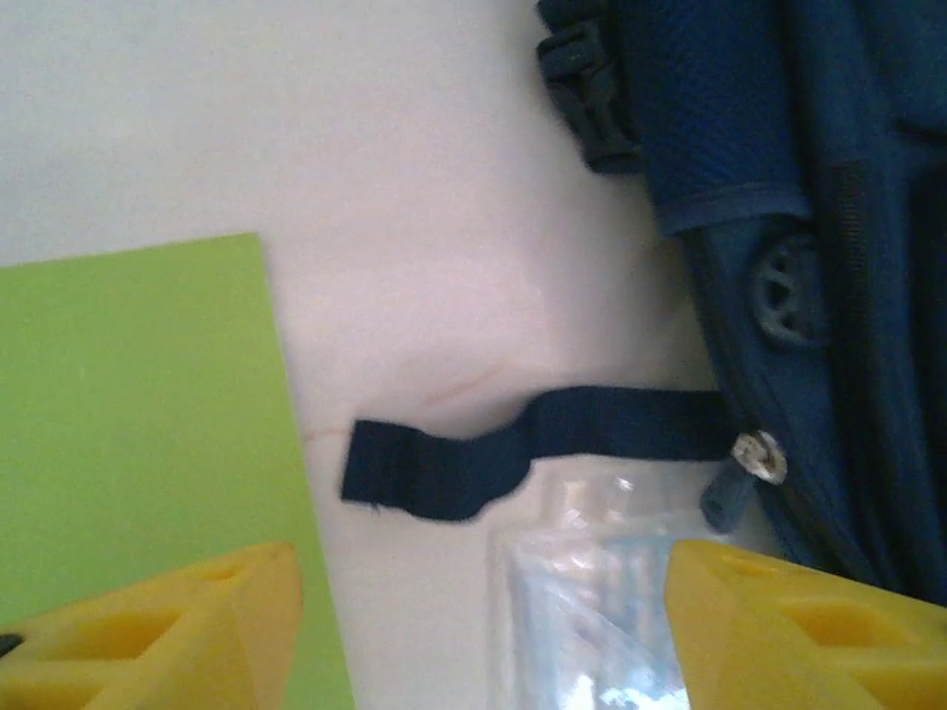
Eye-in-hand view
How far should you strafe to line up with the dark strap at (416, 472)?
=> 1.8 cm left.
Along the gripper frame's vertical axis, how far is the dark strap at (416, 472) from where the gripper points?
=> 2.9 cm down.
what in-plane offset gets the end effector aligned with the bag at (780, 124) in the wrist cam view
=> 7.9 cm right; 6.0 cm up.
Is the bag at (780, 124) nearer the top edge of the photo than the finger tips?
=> Yes.
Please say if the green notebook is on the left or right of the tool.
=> Left.
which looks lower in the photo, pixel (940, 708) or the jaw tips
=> Pixel (940, 708).
